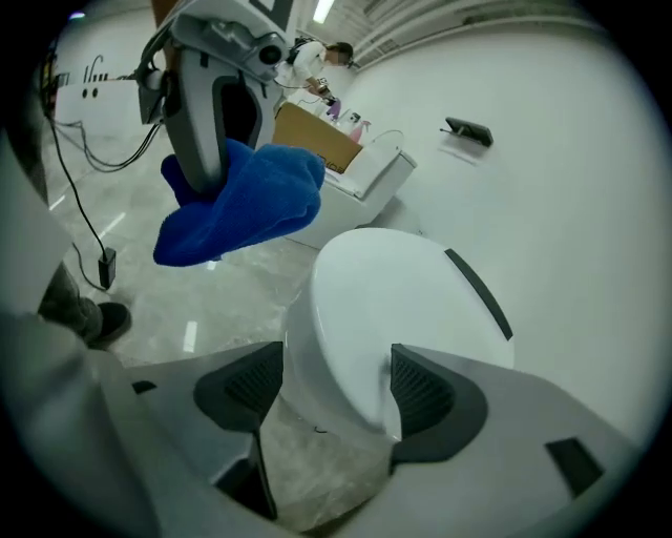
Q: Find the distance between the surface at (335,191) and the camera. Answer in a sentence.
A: From where the picture was taken, the surface at (335,191) is about 0.742 metres away.
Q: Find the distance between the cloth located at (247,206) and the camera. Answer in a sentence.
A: From where the picture was taken, the cloth located at (247,206) is about 0.063 metres away.
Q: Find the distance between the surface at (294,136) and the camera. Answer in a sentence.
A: From where the picture was taken, the surface at (294,136) is about 0.779 metres away.
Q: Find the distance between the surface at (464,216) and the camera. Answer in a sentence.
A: From where the picture was taken, the surface at (464,216) is about 0.591 metres away.
